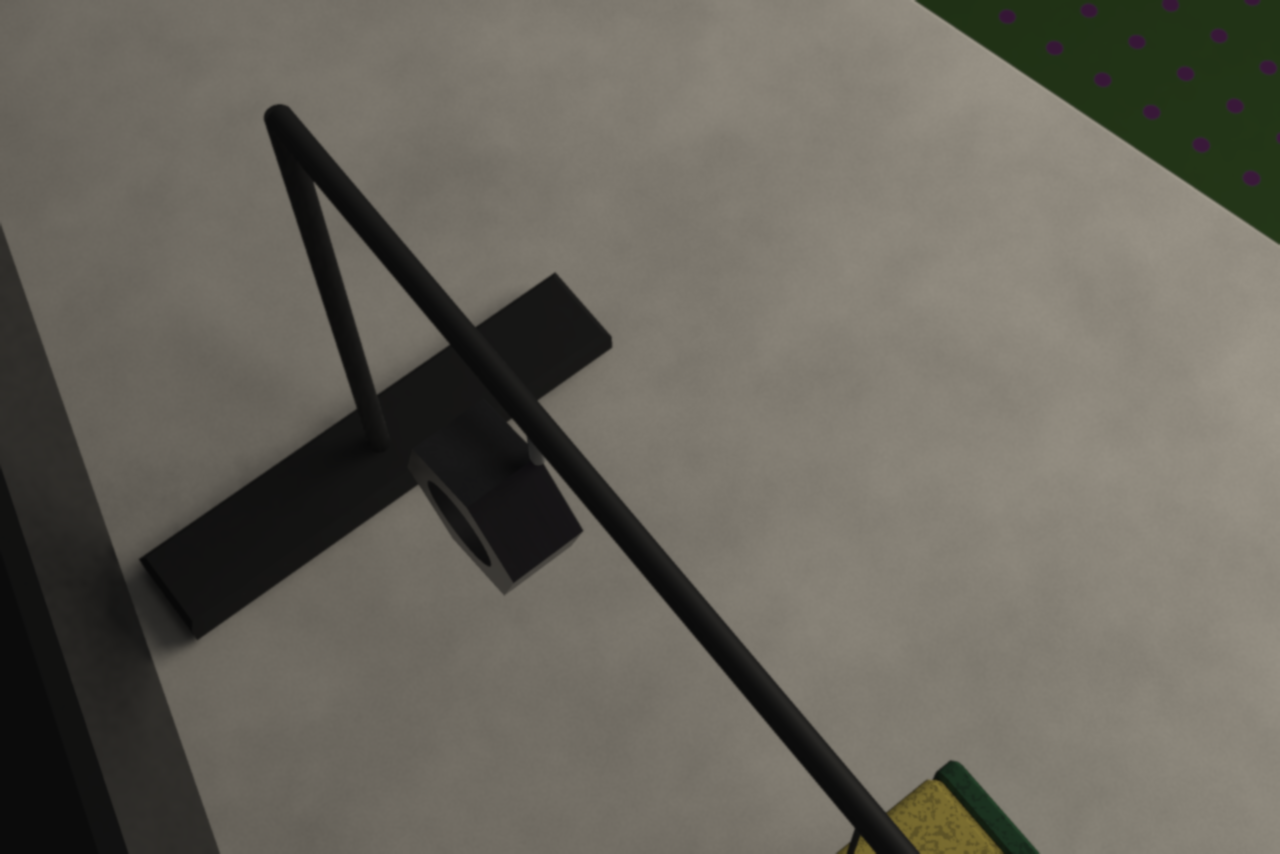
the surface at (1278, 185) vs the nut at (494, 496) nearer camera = the nut at (494, 496)
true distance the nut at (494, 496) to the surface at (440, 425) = 19.3cm
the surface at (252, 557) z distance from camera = 64.8cm
